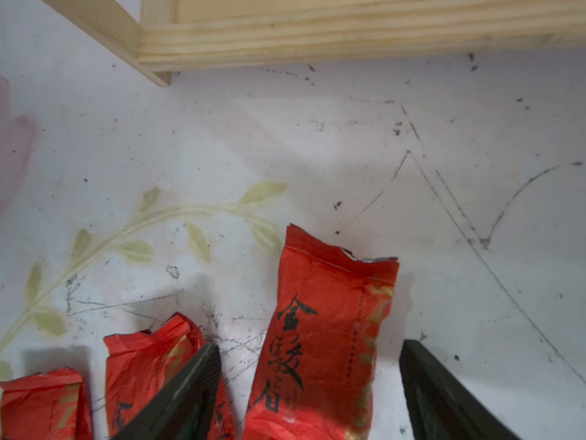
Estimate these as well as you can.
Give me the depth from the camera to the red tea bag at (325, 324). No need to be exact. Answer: 103 mm
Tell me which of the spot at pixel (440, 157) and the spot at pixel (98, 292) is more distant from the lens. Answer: the spot at pixel (98, 292)
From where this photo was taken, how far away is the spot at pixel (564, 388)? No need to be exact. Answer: 102 mm
